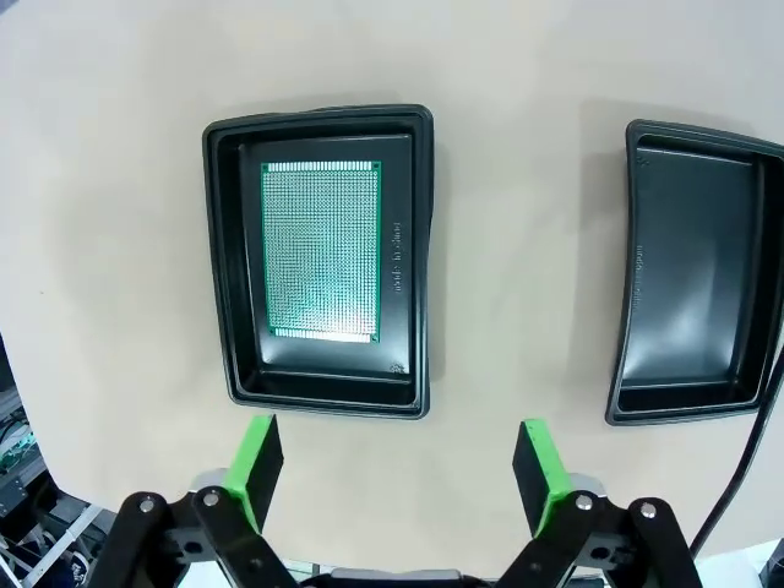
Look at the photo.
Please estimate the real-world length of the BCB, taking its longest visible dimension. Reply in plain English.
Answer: Roughly 11.9 centimeters.
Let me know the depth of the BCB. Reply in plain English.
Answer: That's 28.3 centimeters.
